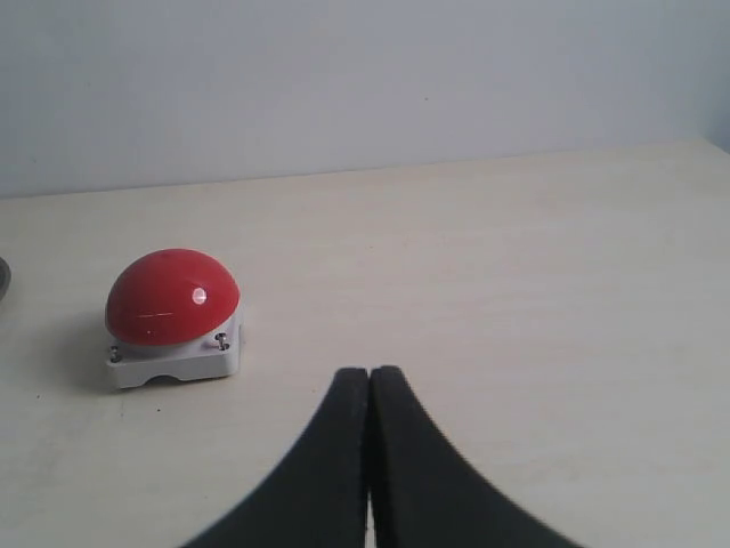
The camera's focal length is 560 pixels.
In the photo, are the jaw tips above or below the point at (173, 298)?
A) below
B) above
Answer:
A
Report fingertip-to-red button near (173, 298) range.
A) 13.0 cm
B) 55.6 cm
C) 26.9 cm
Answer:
C
